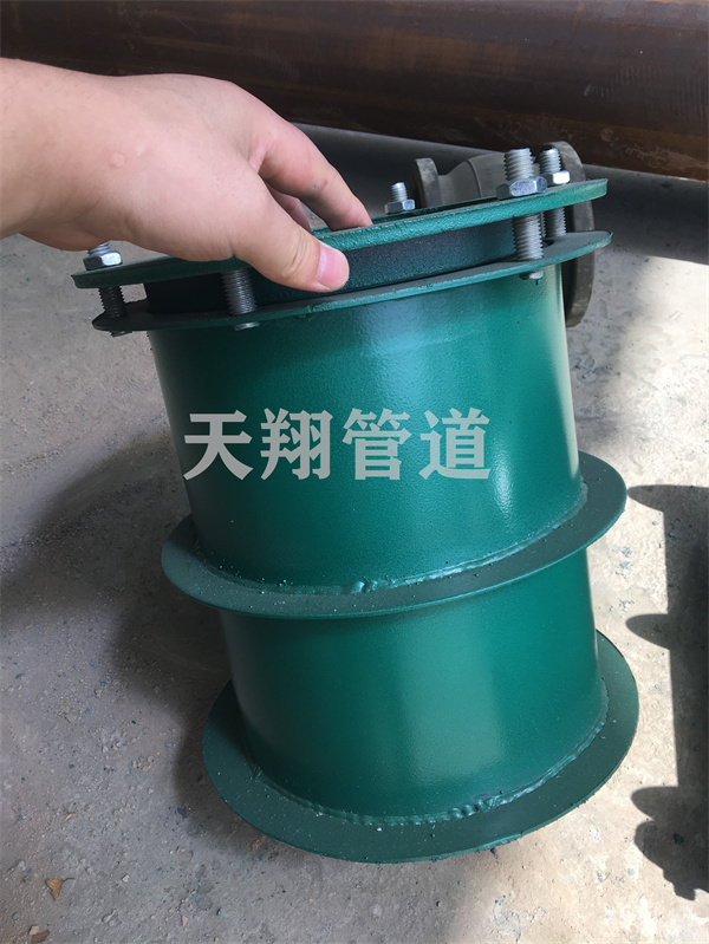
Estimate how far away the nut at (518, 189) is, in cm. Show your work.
Opposite edges: (496, 192), (546, 183)
Real size ≈ 2.1 cm
Size in the image = √((546 − 496)² + (192 − 183)²) = 51 px
Focal length ≈ 790 px
Depth = focal length × real size ÷ size in the image = 790 × 2.1 ÷ 51 = 32.5 cm
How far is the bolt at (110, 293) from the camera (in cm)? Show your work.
Opposite edges: (95, 247), (124, 314)
Real size ≈ 3.8 cm
Size in the image = √((124 − 95)² + (314 − 247)²) = 73 px
Depth = focal length × real size ÷ size in the image = 790 × 3.8 ÷ 73 = 41.1 cm
